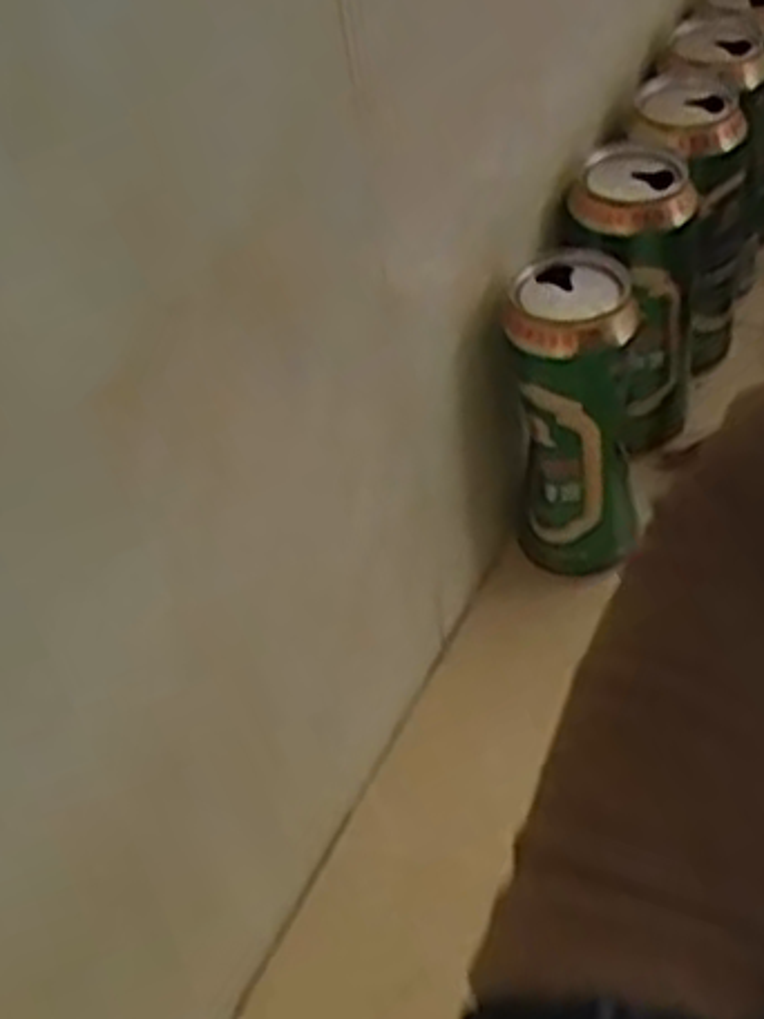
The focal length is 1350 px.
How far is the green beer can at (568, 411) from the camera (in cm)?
65.8
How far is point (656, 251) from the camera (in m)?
0.683
